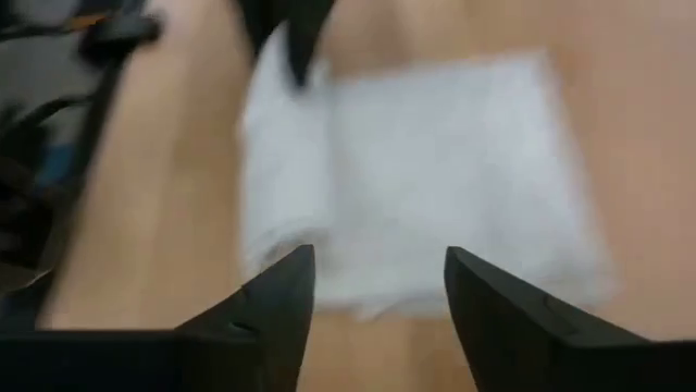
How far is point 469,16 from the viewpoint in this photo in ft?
0.69

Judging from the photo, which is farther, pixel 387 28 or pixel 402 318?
pixel 387 28

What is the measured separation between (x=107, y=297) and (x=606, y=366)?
0.19 m

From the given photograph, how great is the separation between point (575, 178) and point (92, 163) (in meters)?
0.25

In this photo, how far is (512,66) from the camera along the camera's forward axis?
18.7 cm

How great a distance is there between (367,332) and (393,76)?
133 mm

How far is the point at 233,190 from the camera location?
179 millimetres

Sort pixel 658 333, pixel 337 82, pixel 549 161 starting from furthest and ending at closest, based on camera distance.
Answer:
pixel 337 82
pixel 549 161
pixel 658 333

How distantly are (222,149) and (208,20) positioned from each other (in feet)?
0.37

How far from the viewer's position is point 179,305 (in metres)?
0.16

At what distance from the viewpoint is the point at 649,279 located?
13.5cm

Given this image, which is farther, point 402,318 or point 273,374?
point 402,318

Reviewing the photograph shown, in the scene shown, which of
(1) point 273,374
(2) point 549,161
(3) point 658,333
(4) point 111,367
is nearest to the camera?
(4) point 111,367

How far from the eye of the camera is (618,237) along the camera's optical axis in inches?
5.65

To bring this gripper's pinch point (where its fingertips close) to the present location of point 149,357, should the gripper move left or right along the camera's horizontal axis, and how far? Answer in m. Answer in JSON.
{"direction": "left", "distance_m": 0.030}

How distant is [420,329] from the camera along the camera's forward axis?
13.8 cm

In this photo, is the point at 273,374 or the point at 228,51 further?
the point at 228,51

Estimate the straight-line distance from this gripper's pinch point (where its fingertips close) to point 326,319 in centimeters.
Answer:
5.2

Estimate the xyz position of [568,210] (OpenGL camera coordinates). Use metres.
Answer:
(0.094, -0.006, -0.150)

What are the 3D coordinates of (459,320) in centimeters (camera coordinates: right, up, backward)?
(2.9, -3.3, -9.3)

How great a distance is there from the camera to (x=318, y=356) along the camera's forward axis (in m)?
0.14

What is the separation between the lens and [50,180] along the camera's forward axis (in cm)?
19.2

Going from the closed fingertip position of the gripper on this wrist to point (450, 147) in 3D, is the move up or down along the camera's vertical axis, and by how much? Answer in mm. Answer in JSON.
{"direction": "up", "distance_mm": 42}

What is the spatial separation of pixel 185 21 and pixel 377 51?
0.473ft

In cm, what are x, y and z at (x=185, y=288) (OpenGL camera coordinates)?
(-7.4, -4.1, -16.0)

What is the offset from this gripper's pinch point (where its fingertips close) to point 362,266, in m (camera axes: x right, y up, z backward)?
(-0.005, -0.011, -0.043)

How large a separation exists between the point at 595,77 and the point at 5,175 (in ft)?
0.93
